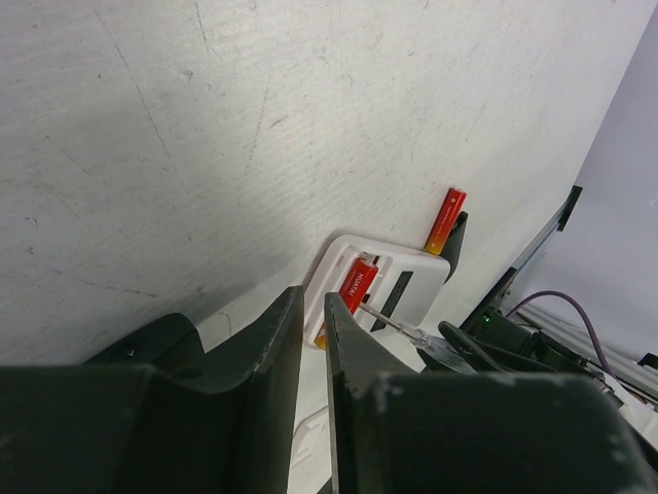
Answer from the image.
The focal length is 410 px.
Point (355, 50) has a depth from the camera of 5.1 inches.
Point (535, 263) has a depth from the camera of 27.8 inches.
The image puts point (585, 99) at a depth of 15.7 inches.
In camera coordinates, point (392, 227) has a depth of 8.4 inches.
